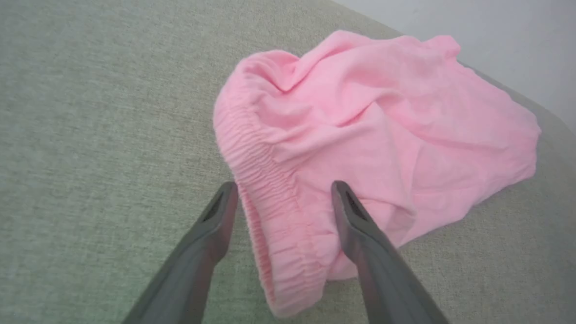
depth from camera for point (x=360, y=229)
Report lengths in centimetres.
7.7 centimetres
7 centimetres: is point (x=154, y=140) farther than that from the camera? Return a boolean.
True
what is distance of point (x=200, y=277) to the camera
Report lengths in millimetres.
68 millimetres
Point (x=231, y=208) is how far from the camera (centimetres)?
9.1 centimetres
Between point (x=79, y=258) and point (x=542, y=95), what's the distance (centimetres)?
98.3 centimetres
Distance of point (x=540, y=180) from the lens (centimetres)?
24.5 centimetres
